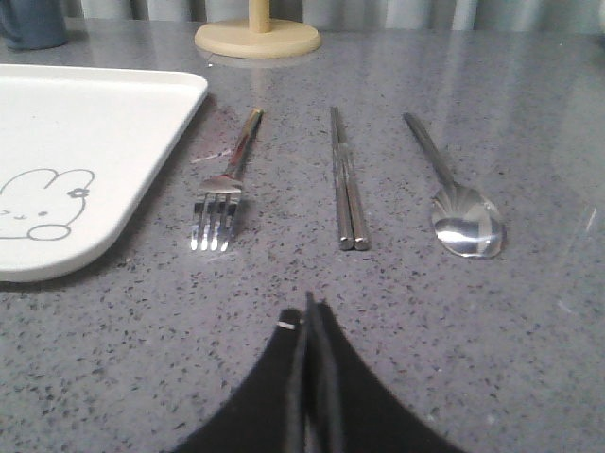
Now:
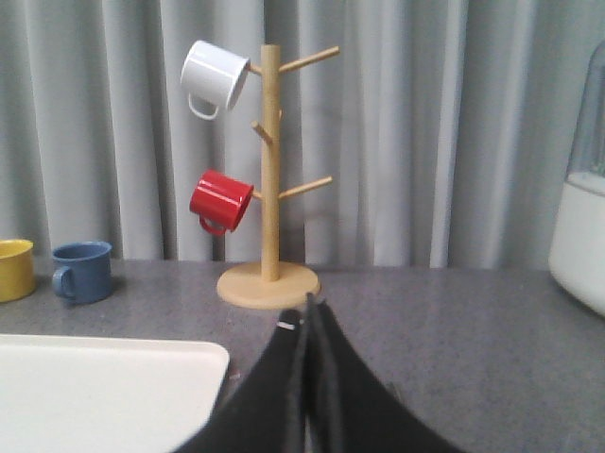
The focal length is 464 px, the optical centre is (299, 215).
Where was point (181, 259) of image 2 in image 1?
[153, 18]
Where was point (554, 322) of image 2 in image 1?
[600, 70]
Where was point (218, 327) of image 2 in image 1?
[197, 69]
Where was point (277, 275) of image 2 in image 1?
[268, 28]
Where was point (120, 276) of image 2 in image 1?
[79, 30]
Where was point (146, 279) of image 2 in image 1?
[110, 32]
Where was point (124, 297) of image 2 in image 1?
[83, 45]
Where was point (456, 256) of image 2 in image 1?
[484, 18]
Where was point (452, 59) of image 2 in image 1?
out of view
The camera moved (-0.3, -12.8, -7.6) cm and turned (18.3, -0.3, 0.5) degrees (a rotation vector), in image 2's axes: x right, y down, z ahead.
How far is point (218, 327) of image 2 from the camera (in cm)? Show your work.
Match in image 1: (197, 69)
Lens distortion: small
With the camera's turn undone = (197, 69) rotated by (-18.3, 0.3, -0.5) degrees = (204, 223)
Parallax in y = 223 − 327 = -104 px
Pixels from centre = 223 − 215 = 8 px
Depth = (focal length × move down − pixels from centre × move ahead) / parallax = (464 × (-12.8) − 8 × (-7.6)) / (-104) = (-5939.2 − (-60.8)) / (-104) = -5878.4 / (-104) = 56.5 cm
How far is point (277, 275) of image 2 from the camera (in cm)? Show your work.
Match in image 1: (268, 28)
Lens distortion: small
With the camera's turn undone = (268, 28) rotated by (-18.3, 0.3, -0.5) degrees = (272, 186)
Parallax in y = 186 − 275 = -89 px
Pixels from centre = 186 − 215 = -29 px
Depth = (focal length × move down − pixels from centre × move ahead) / parallax = (464 × (-12.8) − (-29) × (-7.6)) / (-89) = (-5939.2 − 220.4) / (-89) = -6159.6 / (-89) = 69.2 cm
